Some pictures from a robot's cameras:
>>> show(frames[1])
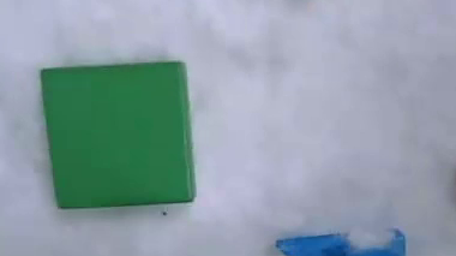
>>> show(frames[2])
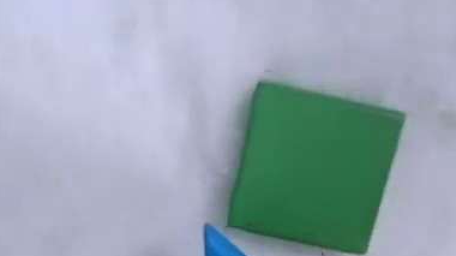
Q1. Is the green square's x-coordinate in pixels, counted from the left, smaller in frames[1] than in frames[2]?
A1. yes

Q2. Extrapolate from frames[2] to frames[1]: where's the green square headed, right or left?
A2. left

